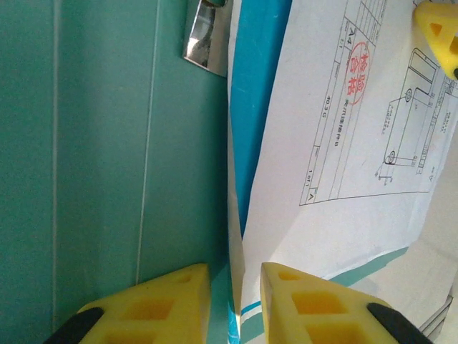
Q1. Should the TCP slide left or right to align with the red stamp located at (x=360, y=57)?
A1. right

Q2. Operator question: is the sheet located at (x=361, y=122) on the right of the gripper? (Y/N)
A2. Y.

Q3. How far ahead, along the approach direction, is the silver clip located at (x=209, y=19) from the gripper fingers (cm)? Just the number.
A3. 1.1

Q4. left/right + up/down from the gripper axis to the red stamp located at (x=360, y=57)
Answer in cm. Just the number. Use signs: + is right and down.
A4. 5.3, -6.4

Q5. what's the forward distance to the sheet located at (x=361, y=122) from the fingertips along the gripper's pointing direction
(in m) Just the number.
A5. 0.060

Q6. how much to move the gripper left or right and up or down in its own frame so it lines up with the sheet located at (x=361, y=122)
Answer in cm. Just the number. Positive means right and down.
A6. 6.0, -3.6

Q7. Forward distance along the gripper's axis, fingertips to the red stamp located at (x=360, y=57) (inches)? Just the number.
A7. 2.2

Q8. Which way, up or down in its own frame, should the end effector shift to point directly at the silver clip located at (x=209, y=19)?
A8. up

